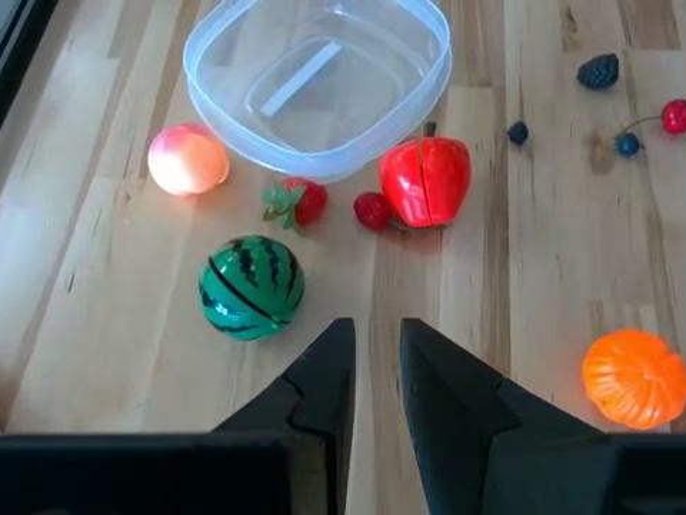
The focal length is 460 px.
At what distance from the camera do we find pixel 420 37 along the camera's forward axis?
379 millimetres

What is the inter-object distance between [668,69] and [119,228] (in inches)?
16.81

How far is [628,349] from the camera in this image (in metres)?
0.25

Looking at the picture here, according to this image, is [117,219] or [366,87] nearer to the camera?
[117,219]

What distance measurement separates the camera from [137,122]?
37.1 centimetres

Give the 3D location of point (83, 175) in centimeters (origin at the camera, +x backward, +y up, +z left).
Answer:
(-35.6, 6.3, 20.0)

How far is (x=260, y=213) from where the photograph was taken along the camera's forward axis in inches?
12.99

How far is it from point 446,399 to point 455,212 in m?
0.23

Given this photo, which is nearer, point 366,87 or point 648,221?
point 648,221

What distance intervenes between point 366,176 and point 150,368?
19.4 centimetres

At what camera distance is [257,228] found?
32.6cm

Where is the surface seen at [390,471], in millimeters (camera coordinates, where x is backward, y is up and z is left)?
(-261, -122, -27)

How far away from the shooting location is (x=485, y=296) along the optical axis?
29.4cm

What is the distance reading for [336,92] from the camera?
365 mm

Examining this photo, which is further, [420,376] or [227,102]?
[227,102]

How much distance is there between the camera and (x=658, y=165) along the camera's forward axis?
0.32 metres

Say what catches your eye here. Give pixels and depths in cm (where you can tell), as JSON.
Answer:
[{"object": "clear tupperware", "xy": [316, 79]}, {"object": "striped green ball", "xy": [252, 286], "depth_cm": 25.0}, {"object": "glowing peach-coloured ball", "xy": [187, 159], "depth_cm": 30.9}]

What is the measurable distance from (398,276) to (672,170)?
205 millimetres
